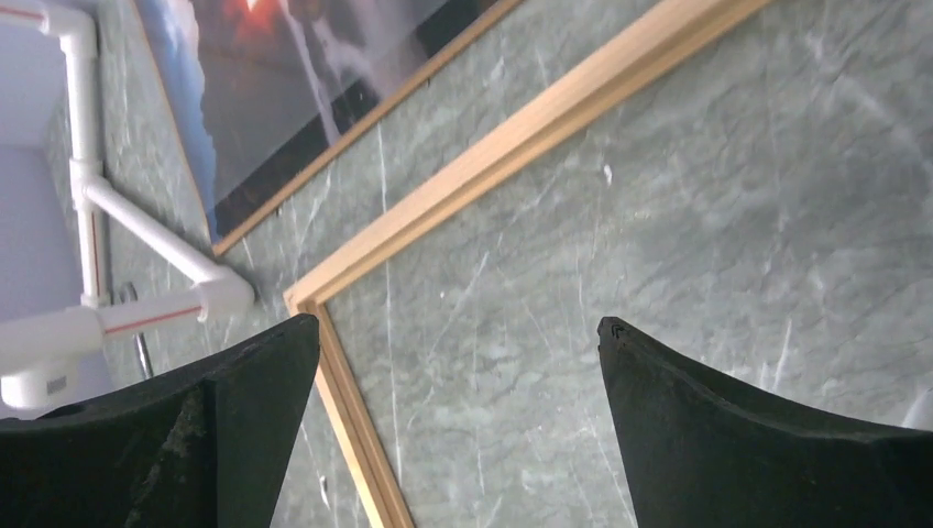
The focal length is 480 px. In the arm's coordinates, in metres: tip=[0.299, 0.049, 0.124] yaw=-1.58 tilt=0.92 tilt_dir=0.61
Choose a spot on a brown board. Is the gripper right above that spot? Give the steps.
Brown board: at (286, 72)
Spot straight below the gripper: (604, 268)
Offset right in the image ≈ -0.248 m
Offset up in the image ≈ 0.125 m
Image right, in the arm's axes = (cos(yaw), sin(yaw)) = (cos(-1.58), sin(-1.58)) = (-0.009, -1.000)
Image up, in the arm's axes = (-sin(yaw), cos(yaw)) = (1.000, -0.009)
Move = offset right × image right + offset up × image up = -0.248 × (-0.009, -1.000) + 0.125 × (1.000, -0.009) = (0.127, 0.247) m
New position = tip + move = (0.299, 0.049) + (0.127, 0.247) = (0.426, 0.296) m
Length of the move = √(0.127² + 0.247²) = 0.278 m
Lined up (within 0.02 m)? 0.278 ≥ 0.02, so no
